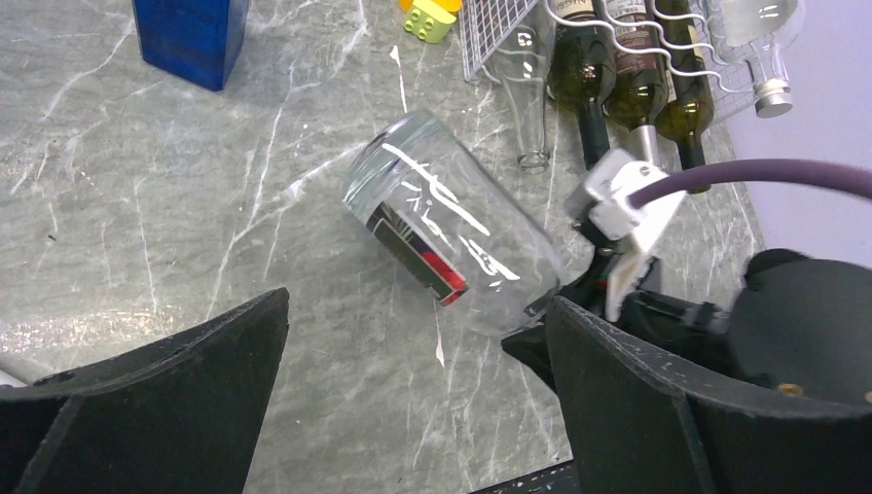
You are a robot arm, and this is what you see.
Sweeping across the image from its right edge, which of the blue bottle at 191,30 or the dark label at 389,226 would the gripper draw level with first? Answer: The dark label.
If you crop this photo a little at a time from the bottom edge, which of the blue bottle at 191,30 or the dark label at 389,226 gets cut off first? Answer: The dark label.
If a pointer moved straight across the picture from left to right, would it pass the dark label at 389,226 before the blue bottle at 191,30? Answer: No.
